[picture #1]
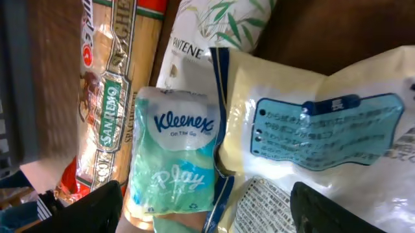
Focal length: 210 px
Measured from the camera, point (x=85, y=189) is 222 mm away.
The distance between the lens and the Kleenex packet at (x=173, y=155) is 108 mm.
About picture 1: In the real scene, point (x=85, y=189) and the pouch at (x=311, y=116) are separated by 233 mm, point to point.
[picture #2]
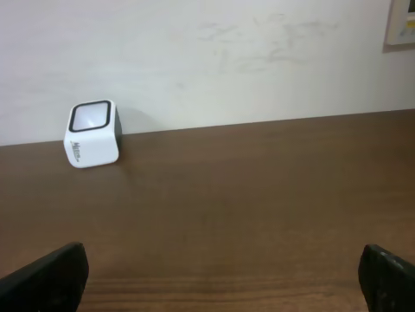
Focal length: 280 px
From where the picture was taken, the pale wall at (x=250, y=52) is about 559 mm away.
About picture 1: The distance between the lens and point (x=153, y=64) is 184 mm.
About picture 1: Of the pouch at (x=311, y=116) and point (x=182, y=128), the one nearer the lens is the pouch at (x=311, y=116).
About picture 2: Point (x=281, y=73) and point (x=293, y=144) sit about 160 mm from each other.
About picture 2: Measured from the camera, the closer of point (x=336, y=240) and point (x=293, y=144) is point (x=336, y=240).
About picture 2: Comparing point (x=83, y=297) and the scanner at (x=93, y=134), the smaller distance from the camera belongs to point (x=83, y=297).
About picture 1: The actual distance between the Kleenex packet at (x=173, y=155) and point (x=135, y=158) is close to 21 mm.
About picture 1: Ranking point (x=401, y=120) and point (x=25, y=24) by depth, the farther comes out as point (x=25, y=24).
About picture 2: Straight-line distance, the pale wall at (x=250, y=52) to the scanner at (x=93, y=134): 339 mm.
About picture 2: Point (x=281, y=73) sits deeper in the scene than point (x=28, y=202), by 122 mm.
